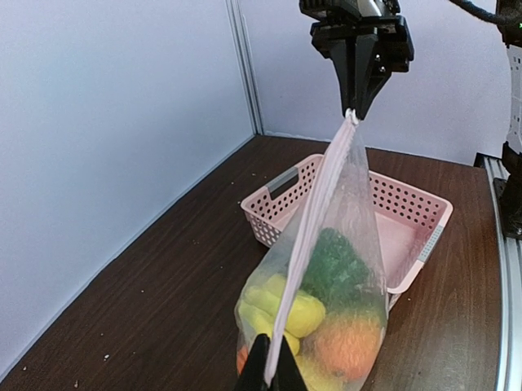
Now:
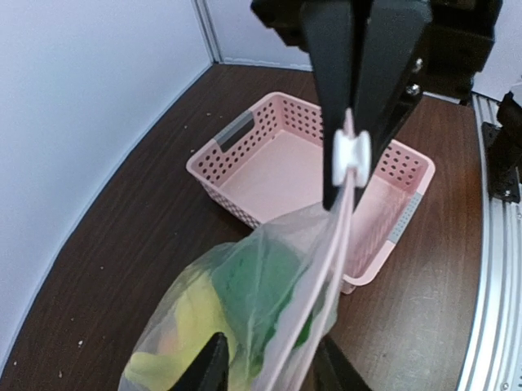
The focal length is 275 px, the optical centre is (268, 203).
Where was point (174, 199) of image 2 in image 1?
[222, 240]
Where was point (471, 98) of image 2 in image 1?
[484, 162]
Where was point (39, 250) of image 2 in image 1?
[78, 267]
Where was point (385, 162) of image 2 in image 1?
[410, 210]
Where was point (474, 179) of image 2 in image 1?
[488, 224]
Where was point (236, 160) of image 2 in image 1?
[281, 209]
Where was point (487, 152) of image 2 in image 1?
[499, 202]
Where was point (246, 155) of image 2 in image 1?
[289, 207]
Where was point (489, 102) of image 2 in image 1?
[499, 162]
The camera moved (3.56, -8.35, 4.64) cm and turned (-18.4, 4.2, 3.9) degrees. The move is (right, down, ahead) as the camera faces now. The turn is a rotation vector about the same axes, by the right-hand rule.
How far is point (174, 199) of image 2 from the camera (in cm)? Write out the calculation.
Match in image 1: (222, 240)
Lens distortion: small
With the camera's turn undone = (222, 240) rotated by (18.4, -4.2, -3.9) degrees = (200, 155)
Disparity in y = 155 - 199 = -44 px
Pixels from centre = 155 - 203 = -48 px
Depth = (focal length * move down - pixels from centre * move ahead) / disparity = (275 * (-8.35) - (-48) * 4.64) / (-44) = (-2296.25 - (-222.72)) / (-44) = -2073.53 / (-44) = 47.1 cm
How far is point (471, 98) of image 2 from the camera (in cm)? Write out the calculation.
Match in image 1: (484, 162)
Lens distortion: too large to triangulate
Depth: about 50.3 cm
